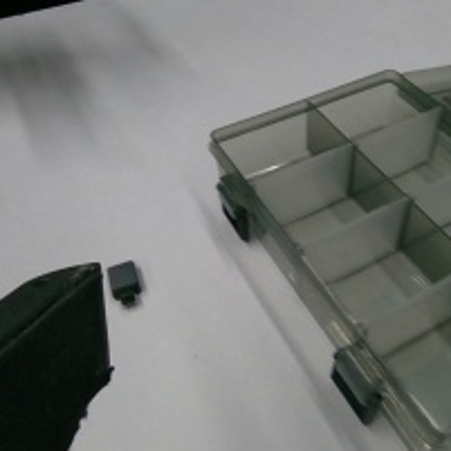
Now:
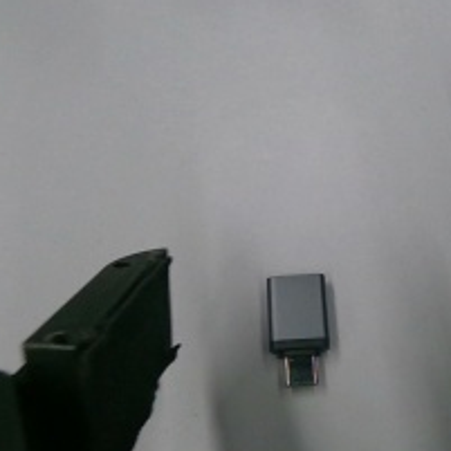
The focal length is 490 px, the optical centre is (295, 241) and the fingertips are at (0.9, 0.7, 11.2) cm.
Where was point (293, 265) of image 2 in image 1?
[119, 261]
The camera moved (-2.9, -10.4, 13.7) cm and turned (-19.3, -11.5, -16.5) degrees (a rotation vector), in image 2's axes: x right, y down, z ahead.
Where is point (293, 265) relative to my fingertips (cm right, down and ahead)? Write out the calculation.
Same point in image 1: (119, 261)
Lens distortion: small
With the camera's turn undone = (119, 261) rotated by (19.3, 11.5, 16.5) degrees = (242, 58)
Parallax in y = 58 - 265 = -207 px
Pixels from centre = 58 - 241 = -183 px
Depth = (focal length · move down - pixels from centre · move ahead) / parallax = (490 · (-10.4) - (-183) · 13.7) / (-207) = (-5096 - (-2507.1)) / (-207) = -2588.9 / (-207) = 12.5 cm
Right of the camera = (x - centre x) · depth / focal length = (293 - 295) · 12.5 / 490 = -0.1 cm
Down from the camera = (y - centre y) · depth / focal length = (265 - 241) · 12.5 / 490 = 0.6 cm
Offset = (right, down, depth) - fingertips = (-0.1, 0.6, 12.5) - (0.9, 0.7, 11.2) = (-1.0, -0.1, 1.3) cm
Between the fingers? maybe
